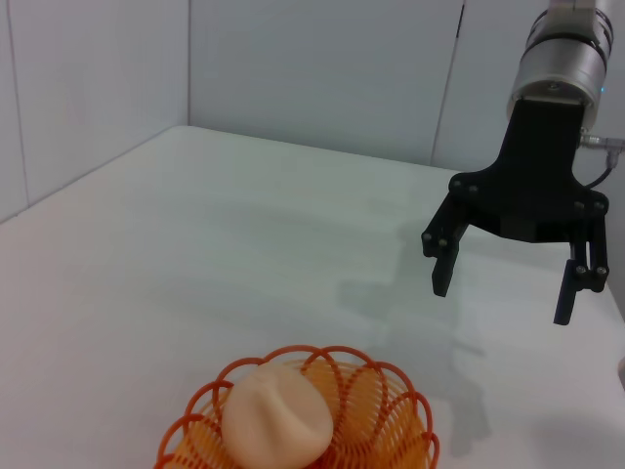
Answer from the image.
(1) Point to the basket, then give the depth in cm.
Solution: 415,411, 33 centimeters
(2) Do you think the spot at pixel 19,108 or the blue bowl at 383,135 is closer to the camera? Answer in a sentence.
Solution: I don't see any blue bowl in this image.
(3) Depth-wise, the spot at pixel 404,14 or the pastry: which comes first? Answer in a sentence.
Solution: Looking at the spot at pixel 404,14 and the pastry, what sits nearer the lens is the pastry.
